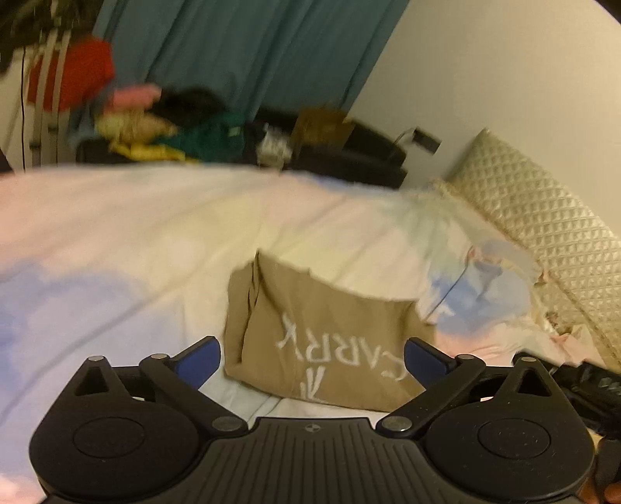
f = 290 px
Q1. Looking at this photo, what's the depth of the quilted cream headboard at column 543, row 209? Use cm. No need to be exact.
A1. It's about 89 centimetres away.

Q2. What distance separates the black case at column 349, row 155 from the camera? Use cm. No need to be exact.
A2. The depth is 117 centimetres.

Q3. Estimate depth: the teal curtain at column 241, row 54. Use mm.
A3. Somewhere near 1119 millimetres.

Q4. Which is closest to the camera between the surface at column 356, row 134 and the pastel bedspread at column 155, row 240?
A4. Pretty sure it's the pastel bedspread at column 155, row 240.

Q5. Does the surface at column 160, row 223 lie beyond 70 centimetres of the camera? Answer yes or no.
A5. No

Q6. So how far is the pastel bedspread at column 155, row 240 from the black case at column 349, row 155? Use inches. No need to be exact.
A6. roughly 40 inches

